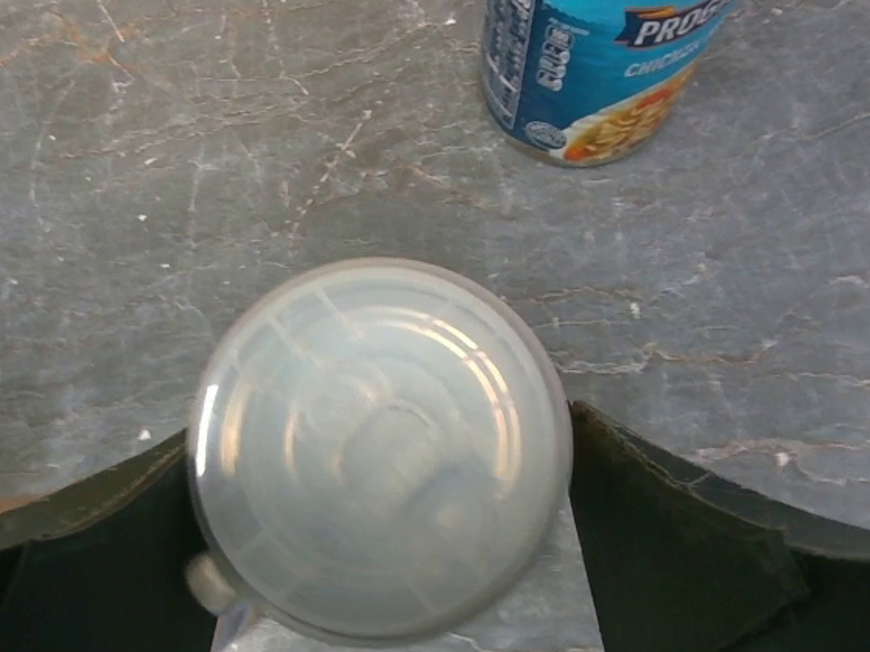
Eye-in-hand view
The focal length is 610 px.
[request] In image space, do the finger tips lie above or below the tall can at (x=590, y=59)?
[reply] below
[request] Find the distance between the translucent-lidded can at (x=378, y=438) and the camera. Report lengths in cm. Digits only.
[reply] 10.3
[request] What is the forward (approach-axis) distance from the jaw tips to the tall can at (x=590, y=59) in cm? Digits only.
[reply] 11.2
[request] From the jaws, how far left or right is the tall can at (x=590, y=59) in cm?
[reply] 5.9 to the right
